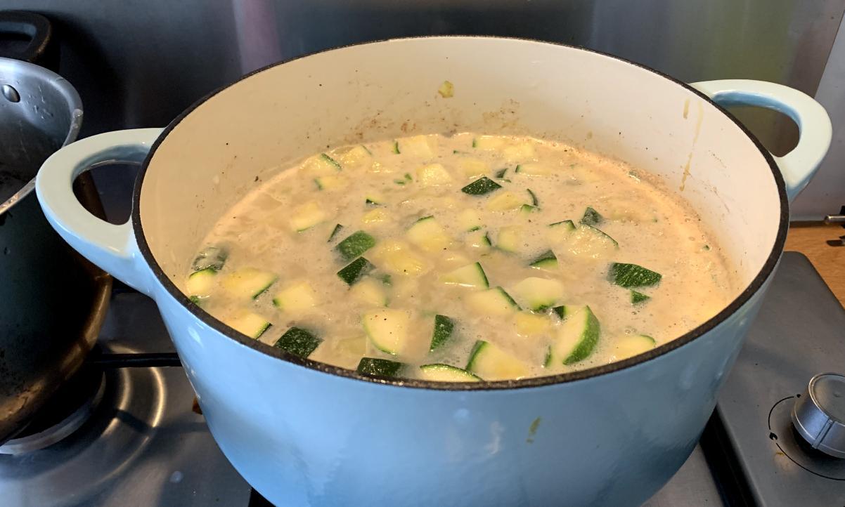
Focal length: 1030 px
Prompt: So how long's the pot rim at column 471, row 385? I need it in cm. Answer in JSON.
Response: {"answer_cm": 22.8}

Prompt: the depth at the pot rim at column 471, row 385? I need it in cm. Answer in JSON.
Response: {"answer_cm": 35.0}

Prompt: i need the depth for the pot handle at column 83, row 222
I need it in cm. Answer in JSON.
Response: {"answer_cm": 41.9}

